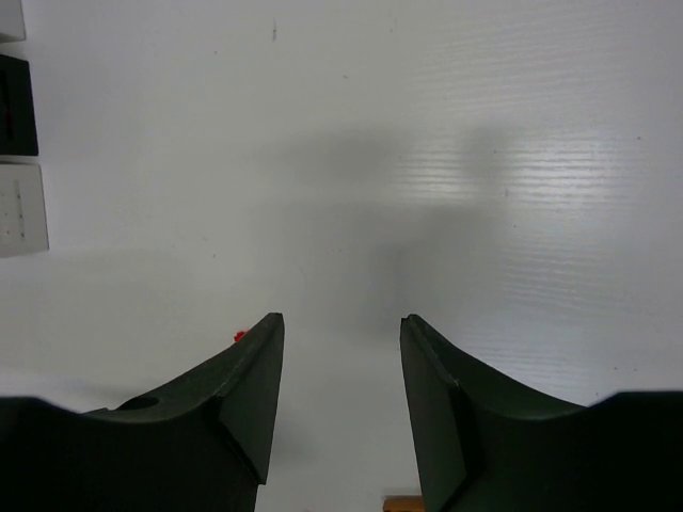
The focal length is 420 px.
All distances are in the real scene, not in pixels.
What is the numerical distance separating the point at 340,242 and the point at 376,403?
120mm

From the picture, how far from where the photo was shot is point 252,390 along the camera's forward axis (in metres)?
0.097

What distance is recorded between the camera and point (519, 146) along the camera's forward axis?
243 mm

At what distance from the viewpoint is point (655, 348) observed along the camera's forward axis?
24.3 centimetres

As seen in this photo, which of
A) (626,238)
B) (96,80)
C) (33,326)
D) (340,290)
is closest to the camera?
(626,238)

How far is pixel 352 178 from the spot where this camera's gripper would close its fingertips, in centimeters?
14.8

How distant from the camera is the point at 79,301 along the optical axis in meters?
0.371

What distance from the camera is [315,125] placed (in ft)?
0.905

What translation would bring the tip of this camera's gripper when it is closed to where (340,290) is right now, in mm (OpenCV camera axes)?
(-3, -1, 146)

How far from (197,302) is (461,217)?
0.212 meters

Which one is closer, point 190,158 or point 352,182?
point 352,182

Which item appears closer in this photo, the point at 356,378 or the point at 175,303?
the point at 356,378

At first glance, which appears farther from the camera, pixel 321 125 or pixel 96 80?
pixel 96 80

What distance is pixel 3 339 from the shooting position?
41.2 centimetres

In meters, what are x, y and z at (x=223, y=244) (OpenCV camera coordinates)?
(-0.094, -0.012, 0.315)

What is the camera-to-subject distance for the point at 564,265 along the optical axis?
0.249 metres

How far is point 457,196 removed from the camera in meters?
0.259

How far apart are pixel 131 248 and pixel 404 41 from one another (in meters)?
0.260

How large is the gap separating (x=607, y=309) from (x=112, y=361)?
0.392m

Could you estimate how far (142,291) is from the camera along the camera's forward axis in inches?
13.69

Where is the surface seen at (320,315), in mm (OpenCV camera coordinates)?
(-21, 39, 303)

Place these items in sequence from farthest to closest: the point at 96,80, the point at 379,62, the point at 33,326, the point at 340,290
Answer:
the point at 33,326 → the point at 96,80 → the point at 340,290 → the point at 379,62

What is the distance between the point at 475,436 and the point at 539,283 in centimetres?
21.2

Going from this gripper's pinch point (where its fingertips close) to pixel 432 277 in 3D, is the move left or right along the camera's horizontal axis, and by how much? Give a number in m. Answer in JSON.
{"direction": "right", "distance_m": 0.057}

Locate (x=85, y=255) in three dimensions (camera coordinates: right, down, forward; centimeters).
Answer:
(-22.7, -0.5, 35.8)

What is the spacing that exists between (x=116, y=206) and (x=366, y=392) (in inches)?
9.72

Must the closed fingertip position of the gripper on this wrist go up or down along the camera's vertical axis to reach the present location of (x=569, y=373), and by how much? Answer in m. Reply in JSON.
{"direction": "down", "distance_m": 0.049}
